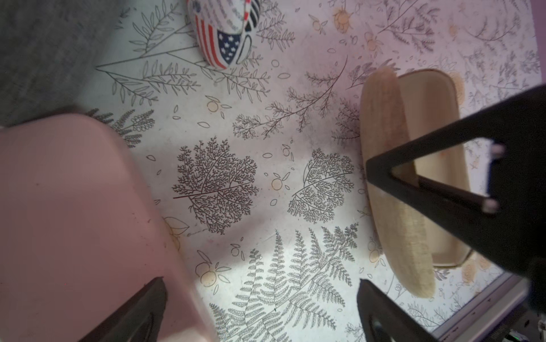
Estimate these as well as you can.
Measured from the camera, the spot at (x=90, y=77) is 4.5 inches away.
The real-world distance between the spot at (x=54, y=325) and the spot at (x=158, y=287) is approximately 1.9 inches.
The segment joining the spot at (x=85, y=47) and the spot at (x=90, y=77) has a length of 1.1 inches.
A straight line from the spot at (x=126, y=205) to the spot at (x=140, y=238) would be 0.7 inches long.
